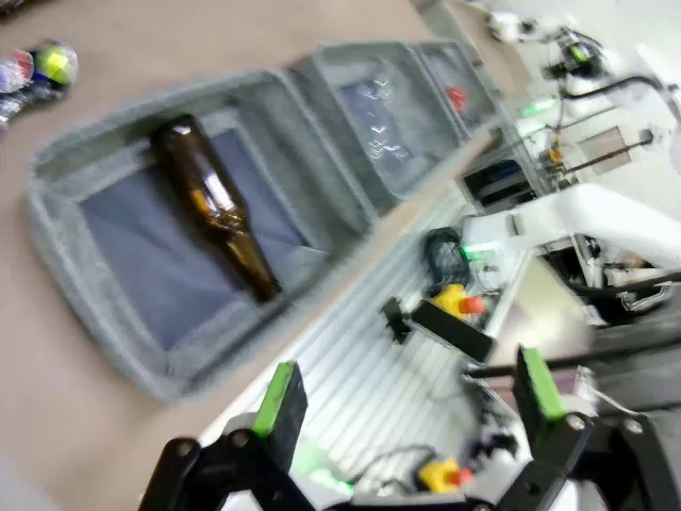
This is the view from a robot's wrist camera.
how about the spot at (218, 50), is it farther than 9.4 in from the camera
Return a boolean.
true
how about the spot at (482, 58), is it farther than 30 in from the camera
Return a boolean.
true
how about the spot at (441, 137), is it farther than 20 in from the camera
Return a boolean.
true
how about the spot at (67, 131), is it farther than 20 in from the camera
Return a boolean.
false
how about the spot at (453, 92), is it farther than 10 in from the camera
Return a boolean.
true
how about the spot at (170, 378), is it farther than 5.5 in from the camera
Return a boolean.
true
